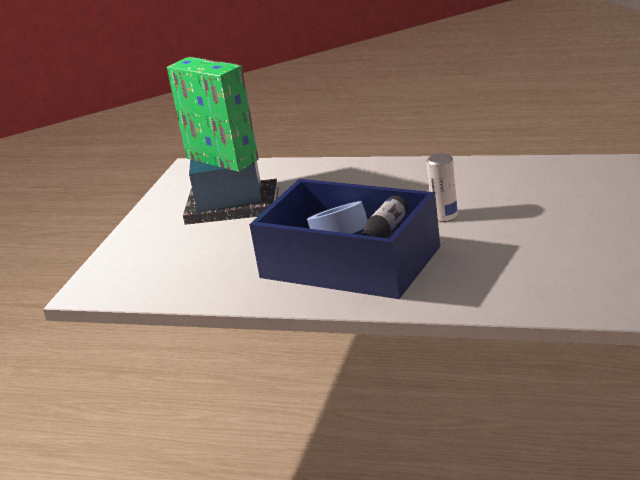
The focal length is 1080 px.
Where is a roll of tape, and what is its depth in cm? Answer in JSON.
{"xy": [340, 219], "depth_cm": 204.2}
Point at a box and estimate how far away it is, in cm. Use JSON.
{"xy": [213, 112], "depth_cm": 224.3}
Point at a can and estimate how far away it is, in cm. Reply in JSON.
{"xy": [443, 185], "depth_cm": 215.8}
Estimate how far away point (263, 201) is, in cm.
235.1
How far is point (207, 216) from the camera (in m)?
2.344
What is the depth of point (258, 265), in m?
2.089
